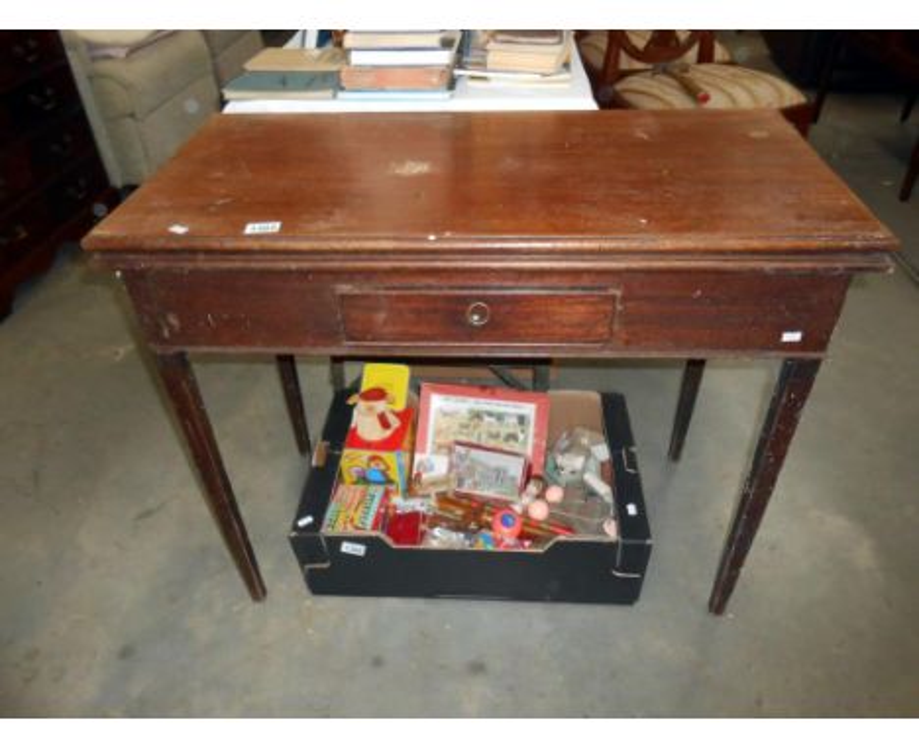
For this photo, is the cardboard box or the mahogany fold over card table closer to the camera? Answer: mahogany fold over card table
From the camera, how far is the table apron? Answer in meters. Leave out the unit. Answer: 1.0
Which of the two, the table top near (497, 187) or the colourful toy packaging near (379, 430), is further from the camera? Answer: colourful toy packaging
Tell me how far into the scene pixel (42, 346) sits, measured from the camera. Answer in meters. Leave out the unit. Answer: 2.0
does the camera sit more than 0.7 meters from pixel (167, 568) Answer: yes
